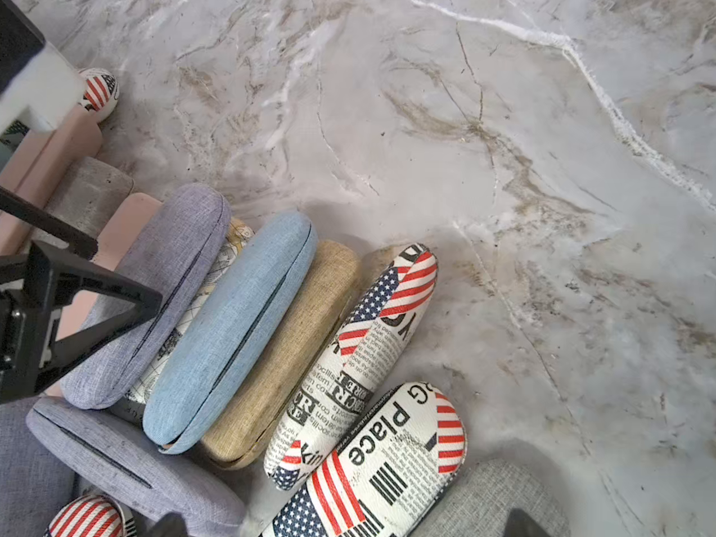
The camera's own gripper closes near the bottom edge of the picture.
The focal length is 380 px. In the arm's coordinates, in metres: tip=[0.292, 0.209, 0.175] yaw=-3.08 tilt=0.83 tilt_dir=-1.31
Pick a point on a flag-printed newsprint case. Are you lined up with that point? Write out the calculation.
Flag-printed newsprint case: at (365, 497)
Going straight down, the gripper lands at: (394, 493)
Offset right in the picture ~ -0.016 m
Offset up in the picture ~ -0.002 m
Picture right, in the arm's axes = (cos(yaw), sin(yaw)) = (cos(-3.08), sin(-3.08)) = (-0.998, -0.062)
Picture up, in the arm's axes = (-sin(yaw), cos(yaw)) = (0.062, -0.998)
Move = offset right * picture right + offset up * picture up = -0.016 * (-0.998, -0.062) + (-0.002) * (0.062, -0.998) = (0.016, 0.003) m
Target = tip + move = (0.292, 0.209) + (0.016, 0.003) = (0.308, 0.212) m
Length of the move = sqrt(0.016**2 + 0.003**2) = 0.016 m
Lined up (within 0.02 m)? 0.016 < 0.02, so yes
